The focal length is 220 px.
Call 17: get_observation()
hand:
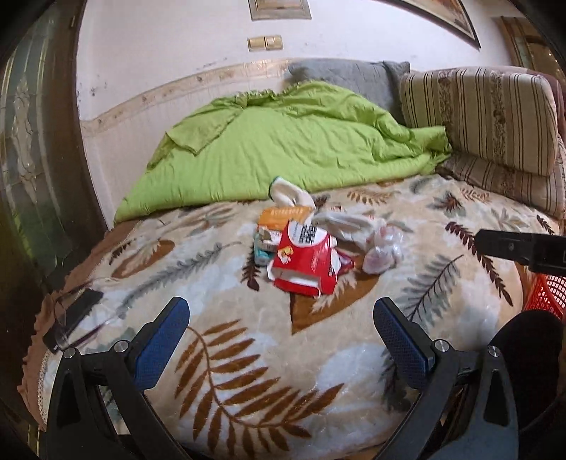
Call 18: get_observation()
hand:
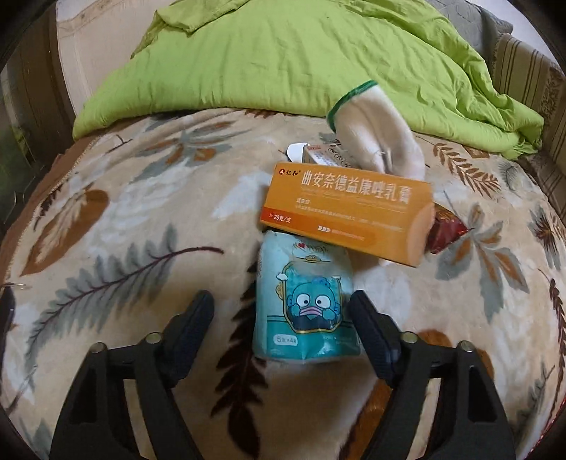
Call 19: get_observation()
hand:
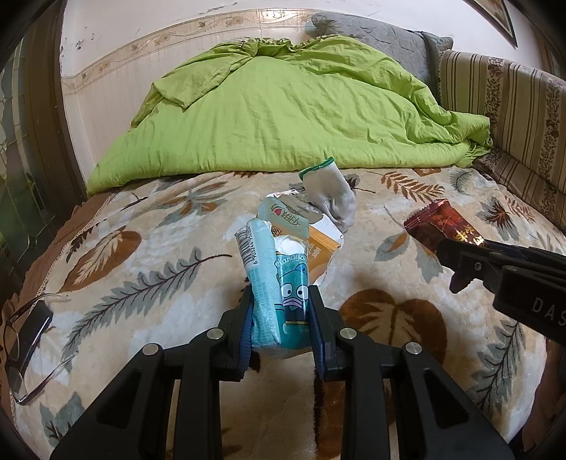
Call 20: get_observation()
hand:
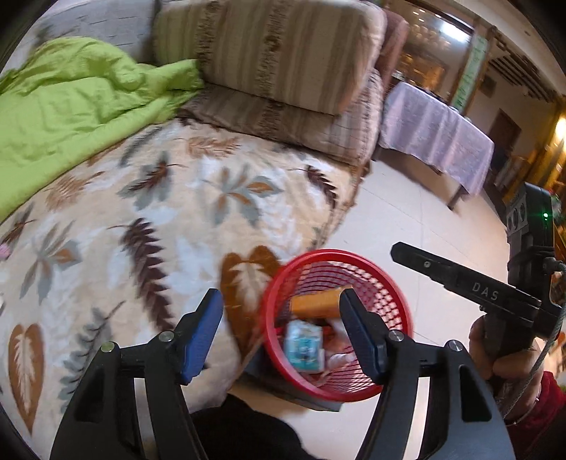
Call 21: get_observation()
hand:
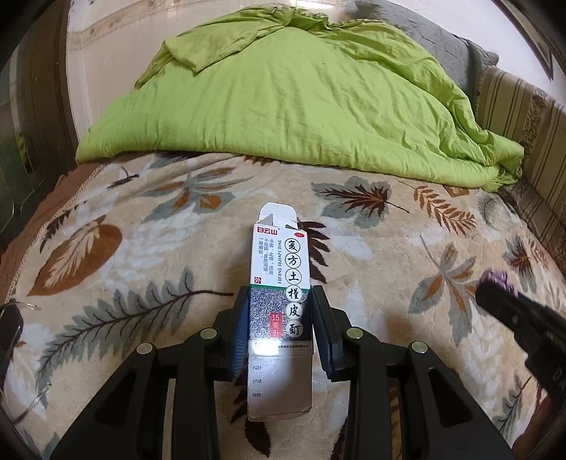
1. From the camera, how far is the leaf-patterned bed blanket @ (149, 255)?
19.6cm
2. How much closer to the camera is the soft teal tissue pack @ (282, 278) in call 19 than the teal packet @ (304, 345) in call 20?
17.7cm
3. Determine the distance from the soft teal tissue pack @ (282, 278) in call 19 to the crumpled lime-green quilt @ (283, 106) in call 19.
49.3cm
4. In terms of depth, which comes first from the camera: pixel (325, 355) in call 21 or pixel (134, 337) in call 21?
Pixel (325, 355) in call 21
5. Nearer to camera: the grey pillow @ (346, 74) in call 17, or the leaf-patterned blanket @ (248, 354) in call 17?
The leaf-patterned blanket
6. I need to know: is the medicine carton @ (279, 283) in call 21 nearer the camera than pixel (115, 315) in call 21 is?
Yes
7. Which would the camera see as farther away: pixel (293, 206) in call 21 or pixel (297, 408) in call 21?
Pixel (293, 206) in call 21
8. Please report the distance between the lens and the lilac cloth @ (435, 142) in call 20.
128.0cm
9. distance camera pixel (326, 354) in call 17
17.8cm
